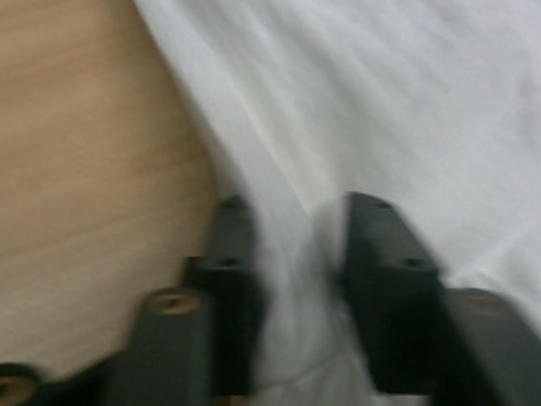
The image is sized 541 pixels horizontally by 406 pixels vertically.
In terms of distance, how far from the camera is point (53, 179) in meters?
0.119

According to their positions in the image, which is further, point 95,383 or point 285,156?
point 285,156

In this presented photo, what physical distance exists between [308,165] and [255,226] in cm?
4.4

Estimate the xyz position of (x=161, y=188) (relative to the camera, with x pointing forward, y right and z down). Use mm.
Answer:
(119, -29, -4)

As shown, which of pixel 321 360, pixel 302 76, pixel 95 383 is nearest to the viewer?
pixel 95 383

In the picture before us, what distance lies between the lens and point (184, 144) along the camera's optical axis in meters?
0.117

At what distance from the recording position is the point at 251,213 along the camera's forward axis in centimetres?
10.5

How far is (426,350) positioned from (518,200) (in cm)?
10.8

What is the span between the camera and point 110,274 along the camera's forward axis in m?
0.111

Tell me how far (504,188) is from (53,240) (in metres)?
0.148

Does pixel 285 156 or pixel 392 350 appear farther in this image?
pixel 285 156

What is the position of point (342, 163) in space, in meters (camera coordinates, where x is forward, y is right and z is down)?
(0.142, 0.022, -0.012)

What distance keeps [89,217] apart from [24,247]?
0.017 metres

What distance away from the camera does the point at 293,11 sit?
0.523 feet

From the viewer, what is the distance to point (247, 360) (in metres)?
0.082

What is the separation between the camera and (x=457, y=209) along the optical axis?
0.501 ft

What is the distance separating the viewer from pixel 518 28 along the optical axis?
186mm

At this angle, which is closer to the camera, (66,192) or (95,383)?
(95,383)

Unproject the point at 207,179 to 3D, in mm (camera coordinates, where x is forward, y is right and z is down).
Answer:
(114, -16, -6)

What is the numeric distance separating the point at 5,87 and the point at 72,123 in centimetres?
2.3

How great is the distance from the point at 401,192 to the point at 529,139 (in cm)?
6.5

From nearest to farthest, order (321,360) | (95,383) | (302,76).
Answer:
(95,383), (321,360), (302,76)

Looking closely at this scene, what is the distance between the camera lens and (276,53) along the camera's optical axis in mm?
154
